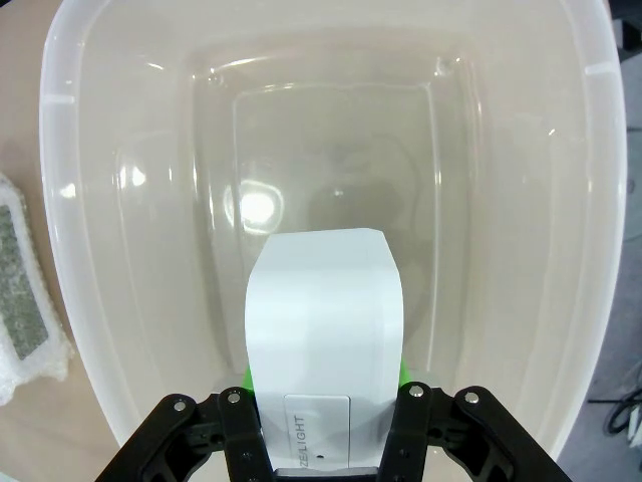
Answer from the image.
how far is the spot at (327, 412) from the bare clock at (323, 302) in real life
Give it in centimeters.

Around 3.5 centimeters, point to point.

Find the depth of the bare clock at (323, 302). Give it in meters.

The depth is 0.094 meters.

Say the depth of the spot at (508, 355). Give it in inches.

7.4 inches or so.

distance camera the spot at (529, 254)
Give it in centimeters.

Estimated at 16.3 centimeters.

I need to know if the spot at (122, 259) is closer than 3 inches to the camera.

no

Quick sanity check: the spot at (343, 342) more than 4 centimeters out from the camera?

yes

